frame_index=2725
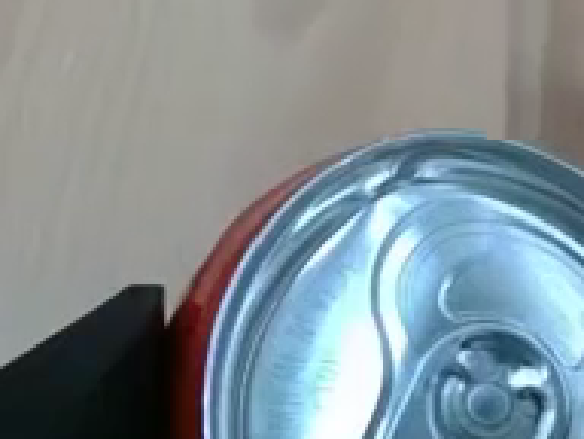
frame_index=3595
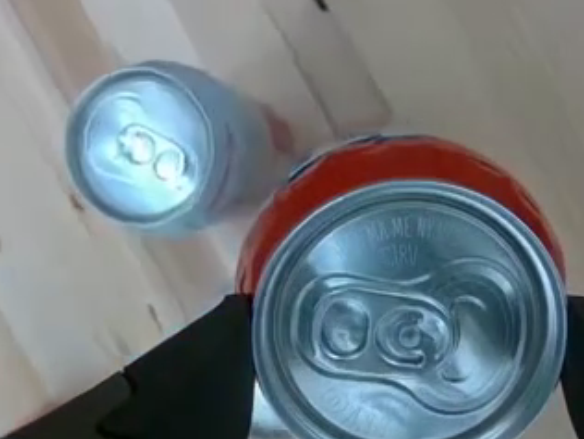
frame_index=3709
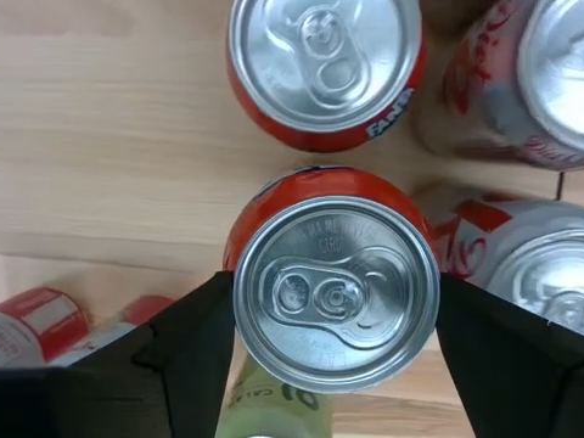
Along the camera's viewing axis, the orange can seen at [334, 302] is 4 in out.
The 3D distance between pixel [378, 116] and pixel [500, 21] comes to 2 in.
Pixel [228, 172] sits 10 in from the camera.
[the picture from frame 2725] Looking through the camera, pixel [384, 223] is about 4 in away.
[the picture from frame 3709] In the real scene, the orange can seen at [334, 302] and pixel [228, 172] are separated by 6 in, point to point.
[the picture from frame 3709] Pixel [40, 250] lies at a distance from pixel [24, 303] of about 2 in.
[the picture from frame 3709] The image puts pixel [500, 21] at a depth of 5 in.
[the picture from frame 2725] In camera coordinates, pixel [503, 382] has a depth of 4 in.
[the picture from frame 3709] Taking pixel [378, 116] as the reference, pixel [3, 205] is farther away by 6 in.
